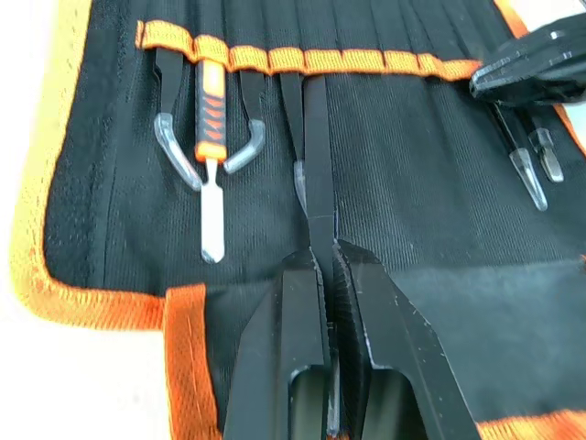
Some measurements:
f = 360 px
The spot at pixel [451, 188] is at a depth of 13.9 cm.
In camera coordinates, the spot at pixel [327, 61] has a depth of 15.0 cm.
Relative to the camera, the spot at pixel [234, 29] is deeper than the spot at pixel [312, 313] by 8.3 cm.
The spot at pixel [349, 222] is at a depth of 12.2 cm.
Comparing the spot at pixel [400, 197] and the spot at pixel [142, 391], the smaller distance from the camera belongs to the spot at pixel [142, 391].
